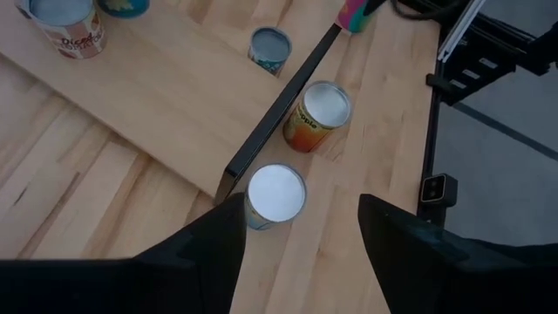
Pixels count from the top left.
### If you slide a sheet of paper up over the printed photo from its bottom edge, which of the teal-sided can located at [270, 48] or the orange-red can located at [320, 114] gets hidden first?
The orange-red can.

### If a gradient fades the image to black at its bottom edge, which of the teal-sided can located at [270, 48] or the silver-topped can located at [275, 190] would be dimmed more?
The silver-topped can.

